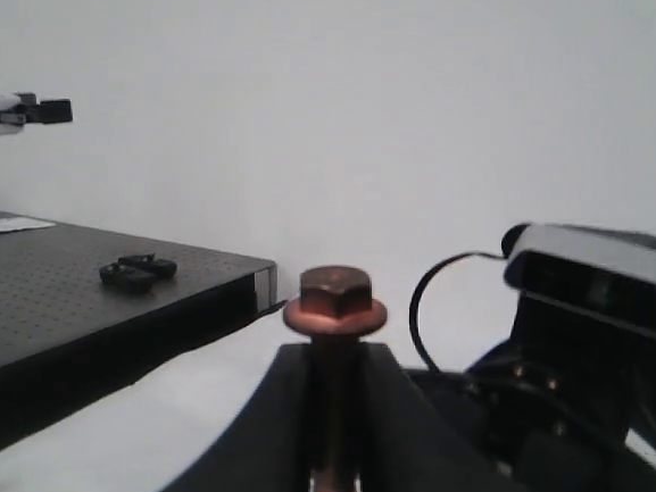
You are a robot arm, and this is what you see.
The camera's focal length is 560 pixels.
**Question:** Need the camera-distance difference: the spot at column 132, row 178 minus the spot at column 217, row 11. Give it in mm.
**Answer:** The distance from the camera to the spot at column 132, row 178 exceeds that to the spot at column 217, row 11 by 189mm.

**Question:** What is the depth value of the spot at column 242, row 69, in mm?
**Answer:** In camera coordinates, the spot at column 242, row 69 has a depth of 912mm.

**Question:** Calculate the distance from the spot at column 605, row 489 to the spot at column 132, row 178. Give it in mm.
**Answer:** The spot at column 132, row 178 lies at a distance from the spot at column 605, row 489 of about 1042mm.

